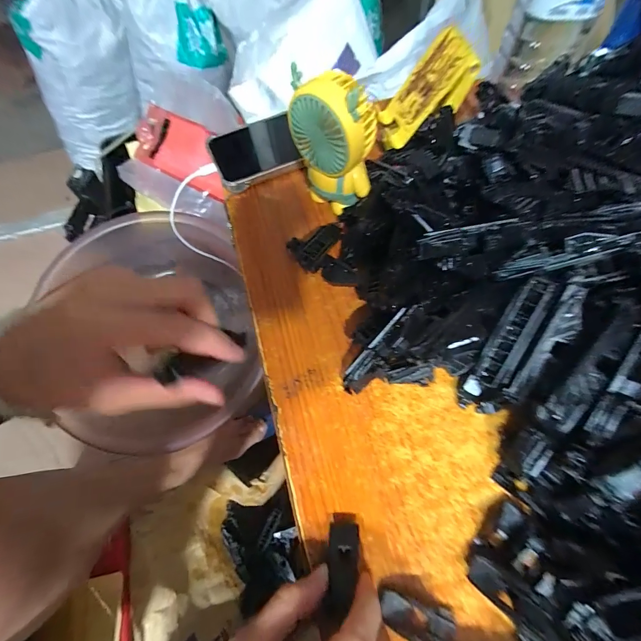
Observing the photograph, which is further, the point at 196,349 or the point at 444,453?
the point at 444,453

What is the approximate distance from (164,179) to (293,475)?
769 mm

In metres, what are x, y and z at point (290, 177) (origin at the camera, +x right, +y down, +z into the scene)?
(-0.031, -0.151, 0.349)

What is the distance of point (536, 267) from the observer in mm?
216

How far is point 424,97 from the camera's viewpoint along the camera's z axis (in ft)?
1.017

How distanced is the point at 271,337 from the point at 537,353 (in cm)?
18.8

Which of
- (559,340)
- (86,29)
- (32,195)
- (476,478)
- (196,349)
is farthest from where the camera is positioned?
(32,195)

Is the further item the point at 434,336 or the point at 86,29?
the point at 86,29

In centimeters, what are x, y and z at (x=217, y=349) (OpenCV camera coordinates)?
(-5.6, 1.6, 17.8)

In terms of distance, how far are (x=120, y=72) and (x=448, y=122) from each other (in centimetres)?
101.1

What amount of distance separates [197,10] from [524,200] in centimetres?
99.5

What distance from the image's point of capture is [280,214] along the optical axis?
331 millimetres

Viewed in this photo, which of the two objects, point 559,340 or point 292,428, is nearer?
point 559,340

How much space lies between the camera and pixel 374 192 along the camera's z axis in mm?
286

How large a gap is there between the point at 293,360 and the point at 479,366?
13.5 cm

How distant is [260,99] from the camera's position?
435mm

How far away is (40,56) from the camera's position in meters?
0.845

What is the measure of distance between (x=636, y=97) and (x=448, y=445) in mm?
242

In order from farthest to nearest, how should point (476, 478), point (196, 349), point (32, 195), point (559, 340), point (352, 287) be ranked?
point (32, 195)
point (352, 287)
point (476, 478)
point (559, 340)
point (196, 349)

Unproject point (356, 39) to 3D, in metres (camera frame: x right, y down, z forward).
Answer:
(0.086, -0.657, 0.777)

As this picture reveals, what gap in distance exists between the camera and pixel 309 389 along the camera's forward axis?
24.6 centimetres

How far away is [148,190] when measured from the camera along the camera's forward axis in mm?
765

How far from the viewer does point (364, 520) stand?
8.06 inches
